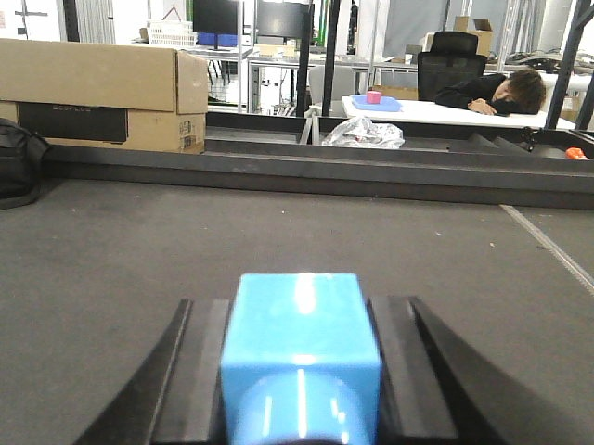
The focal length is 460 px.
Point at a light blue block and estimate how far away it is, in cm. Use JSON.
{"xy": [299, 343], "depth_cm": 8.8}
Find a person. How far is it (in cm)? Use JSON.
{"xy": [486, 88], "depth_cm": 226.6}
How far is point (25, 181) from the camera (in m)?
0.894
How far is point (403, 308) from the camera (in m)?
0.103
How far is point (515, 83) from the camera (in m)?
2.169
